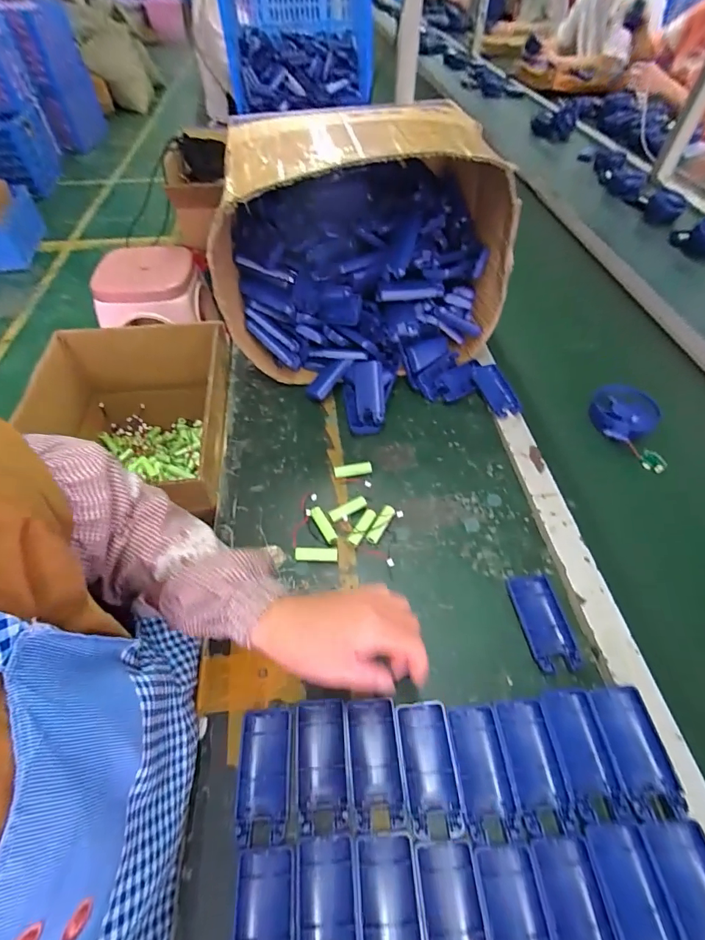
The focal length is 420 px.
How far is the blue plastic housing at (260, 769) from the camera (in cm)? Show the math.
Edge pixels: (266, 709), (260, 846)
Physical span ≈ 12.0 cm
Span in pixels = √((266 − 260)² + (846 − 709)²) = 137 px
Depth = focal length × physical span / span in pixels = 420 × 12.0 / 137 = 36.8 cm
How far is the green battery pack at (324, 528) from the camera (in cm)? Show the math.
Edge pixels: (312, 507), (335, 545)
Physical span ≈ 5.5 cm
Span in pixels = √((335 − 312)² + (545 − 507)²) = 44 px
Depth = focal length × physical span / span in pixels = 420 × 5.5 / 44 = 52.5 cm
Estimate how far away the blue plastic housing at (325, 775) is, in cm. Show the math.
Edge pixels: (321, 700), (323, 833)
Physical span ≈ 11.7 cm
Span in pixels = √((323 − 321)² + (833 − 700)²) = 133 px
Depth = focal length × physical span / span in pixels = 420 × 11.7 / 133 = 36.9 cm
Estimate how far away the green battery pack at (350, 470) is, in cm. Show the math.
Edge pixels: (334, 474), (372, 467)
Physical span ≈ 5.2 cm
Span in pixels = √((372 − 334)² + (474 − 467)²) = 39 px
Depth = focal length × physical span / span in pixels = 420 × 5.2 / 39 = 56.0 cm
